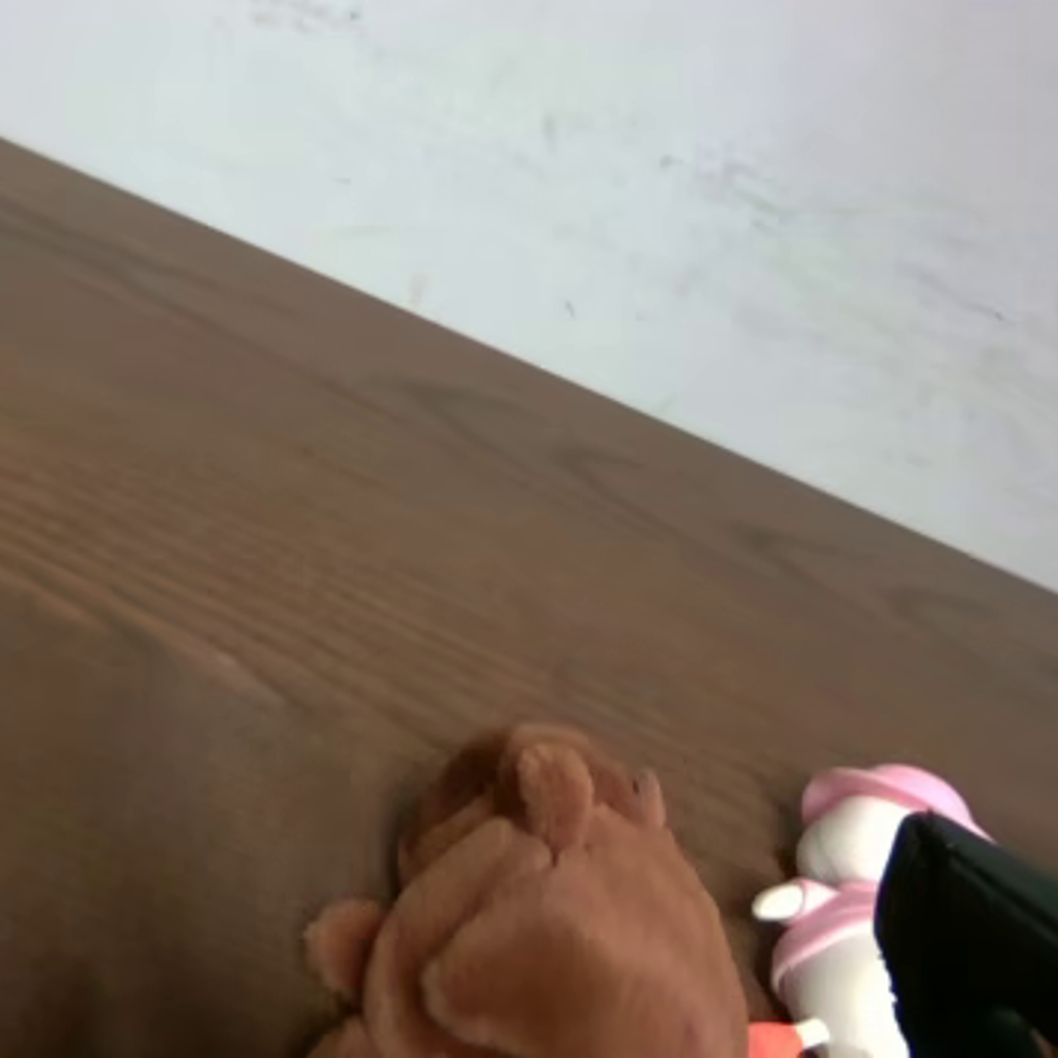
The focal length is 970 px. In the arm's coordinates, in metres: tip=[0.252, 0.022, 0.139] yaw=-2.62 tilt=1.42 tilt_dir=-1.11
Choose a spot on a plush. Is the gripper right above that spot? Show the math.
Plush: pixel (539, 952)
Going straight down, the gripper lands: below the picture
Error right in the picture ≈ 0.056 m
Error up in the picture ≈ 0.043 m
Picture right, in the arm's axes = (cos(yaw), sin(yaw)) = (cos(-2.62), sin(-2.62)) = (-0.867, -0.498)
Picture up, in the arm's axes = (-sin(yaw), cos(yaw)) = (0.498, -0.867)
Move = error right * picture right + error up * picture up = 0.056 * (-0.867, -0.498) + 0.043 * (0.498, -0.867) = (-0.027, -0.065) m
Goal = tip + move = (0.252, 0.022) + (-0.027, -0.065) = (0.225, -0.043) m
Length of the move = sqrt((-0.027)^2 + (-0.065)^2) = 0.070 m
Lined up (within 0.02 m)? 0.070 >= 0.02, so no
